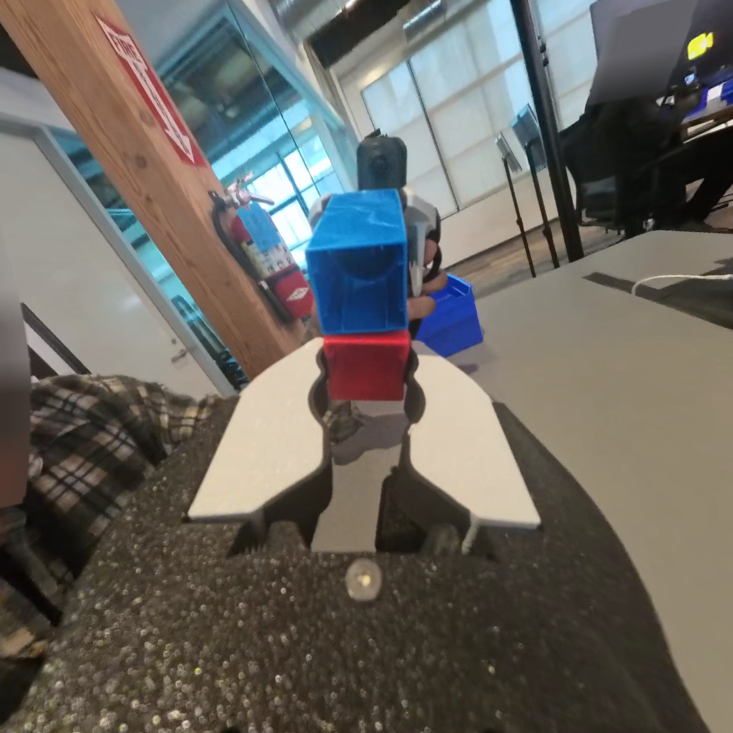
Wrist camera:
Compute the depth of the spot at (43, 215) in camera coordinates. (in metres) No need to be exact.
1.7

Checking: how far is the spot at (430, 55) from the spot at (291, 184) in metres? No need to be exact.
2.4

In this picture, how far from the camera is the spot at (430, 55) in metres? No need to be exact.
4.0

Report the depth value at the spot at (291, 184). (in metres) No need to be exact.
4.5

Assess if the spot at (159, 45) is at a larger distance from the camera than the spot at (616, 622). Answer yes or no.
yes

Depth reading at the spot at (471, 222) in metres? No need to be exact.
4.7

The spot at (159, 45) is how far from the spot at (471, 222) in metres? No need to be exact.
4.1

